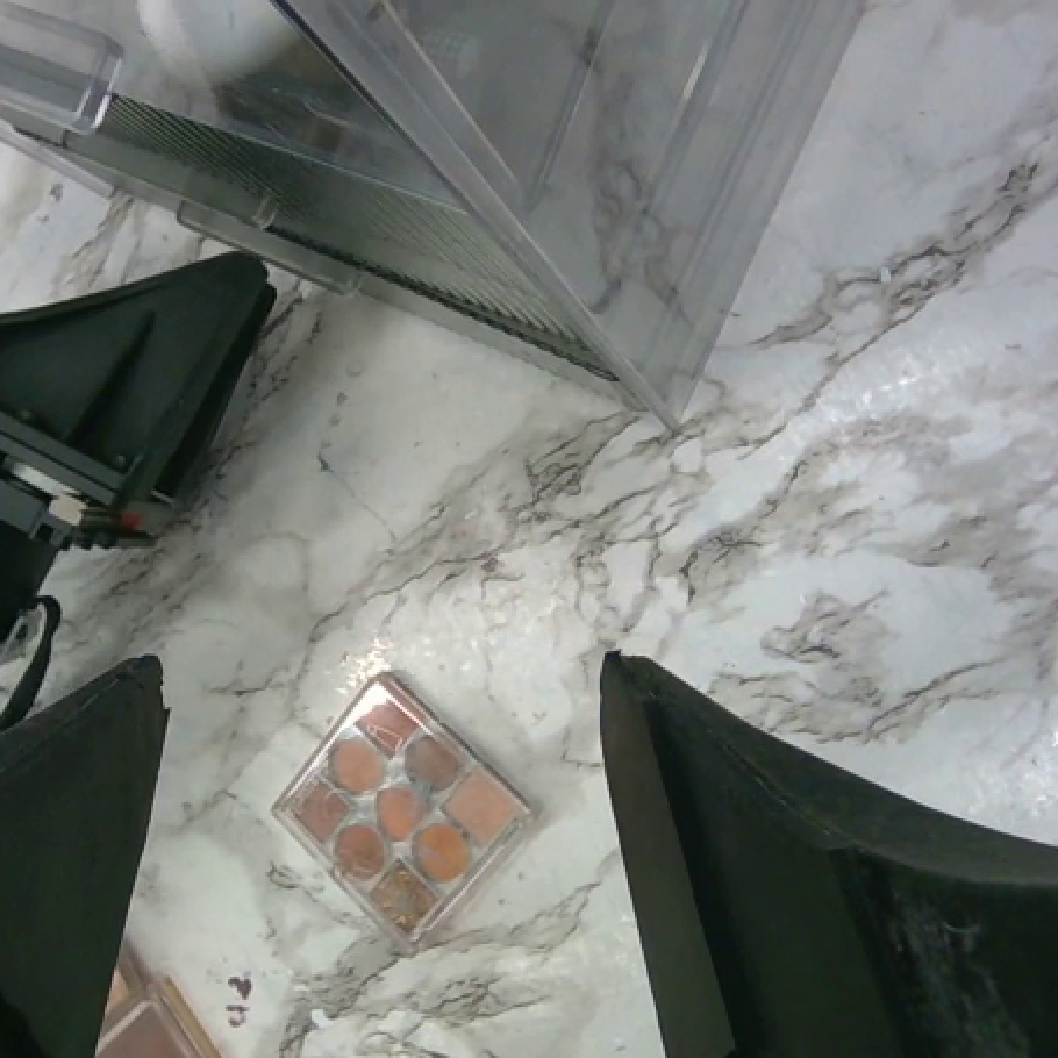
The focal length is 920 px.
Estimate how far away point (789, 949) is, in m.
0.078
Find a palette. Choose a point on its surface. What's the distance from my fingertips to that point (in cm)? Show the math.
Where the fingertips would meet: pixel (385, 684), depth ≈ 14.9 cm
Palette: pixel (405, 815), depth ≈ 30.9 cm
Ahead = object depth - fingertip depth = 30.9 - 14.9 = 16.0 cm
Right of the fingertips ≈ 0.1 cm
Down from the fingertips ≈ 6.5 cm
Distance = √(ahead² + right² + down²) = √(16.0² + 0.1² + 6.5²) = 17.3 cm
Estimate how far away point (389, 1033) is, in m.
0.313
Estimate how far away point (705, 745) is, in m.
0.103
